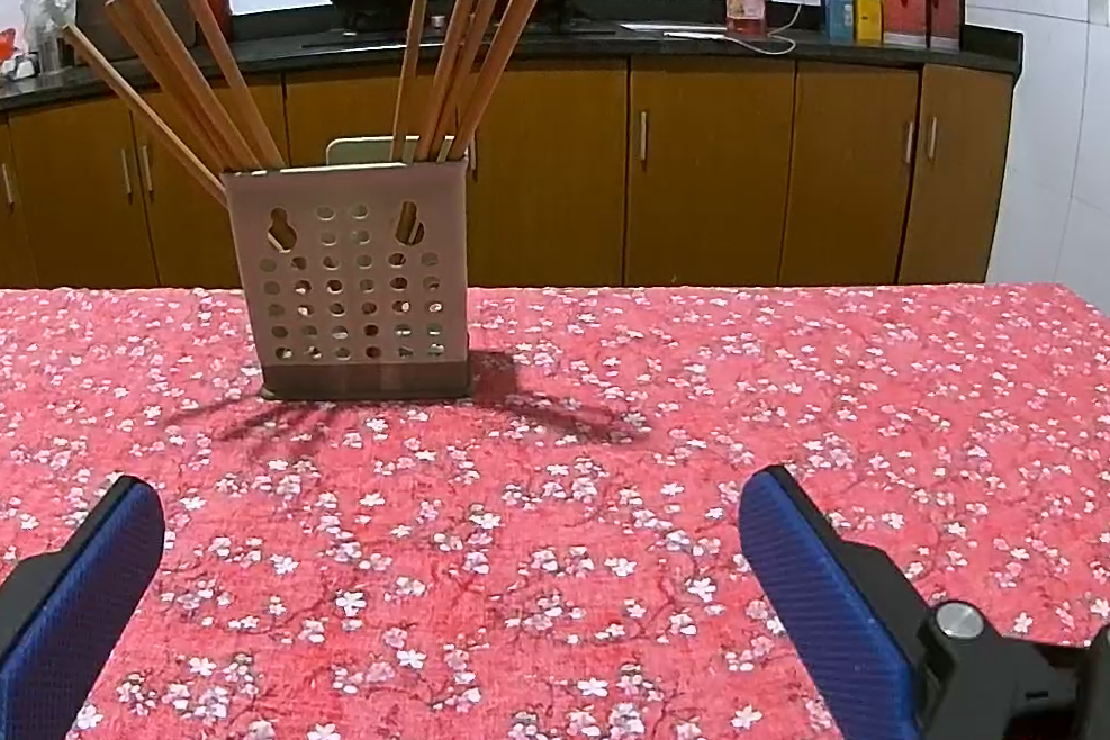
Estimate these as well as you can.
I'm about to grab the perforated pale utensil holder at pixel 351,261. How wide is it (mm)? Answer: 127 mm
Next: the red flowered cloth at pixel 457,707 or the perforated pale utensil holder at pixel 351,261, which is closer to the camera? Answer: the red flowered cloth
